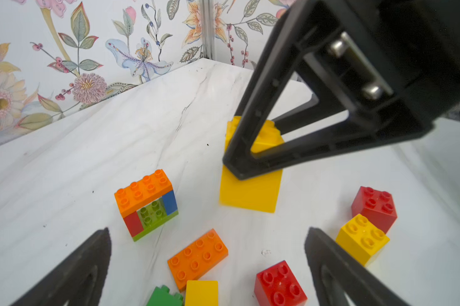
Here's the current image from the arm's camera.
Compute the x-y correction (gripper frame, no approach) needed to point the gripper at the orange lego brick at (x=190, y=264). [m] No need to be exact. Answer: 0.02 m left, 0.14 m down
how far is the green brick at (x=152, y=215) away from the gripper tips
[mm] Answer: 191 mm
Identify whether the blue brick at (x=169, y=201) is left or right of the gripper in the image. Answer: left
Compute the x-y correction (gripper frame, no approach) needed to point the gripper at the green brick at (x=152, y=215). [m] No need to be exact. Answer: 0.07 m left, 0.13 m down
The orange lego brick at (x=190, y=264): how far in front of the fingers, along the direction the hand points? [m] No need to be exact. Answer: 0.08 m
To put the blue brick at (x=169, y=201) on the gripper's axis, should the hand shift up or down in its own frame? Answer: down
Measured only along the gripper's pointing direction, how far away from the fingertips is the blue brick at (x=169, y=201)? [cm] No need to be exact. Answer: 13 cm
